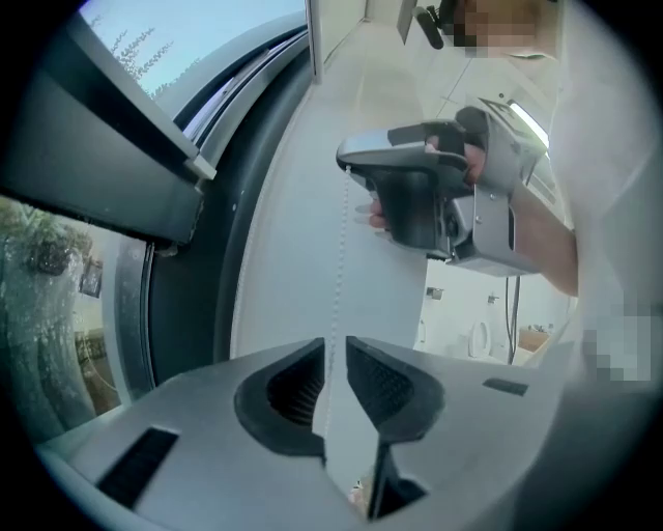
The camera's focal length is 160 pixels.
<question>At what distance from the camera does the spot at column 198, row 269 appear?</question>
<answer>14.2 centimeters.</answer>
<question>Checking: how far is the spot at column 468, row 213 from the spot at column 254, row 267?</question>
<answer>21.4 centimeters.</answer>
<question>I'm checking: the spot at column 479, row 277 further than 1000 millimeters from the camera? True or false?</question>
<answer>True.</answer>
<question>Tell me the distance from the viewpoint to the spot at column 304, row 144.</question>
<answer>19.4 centimeters.</answer>
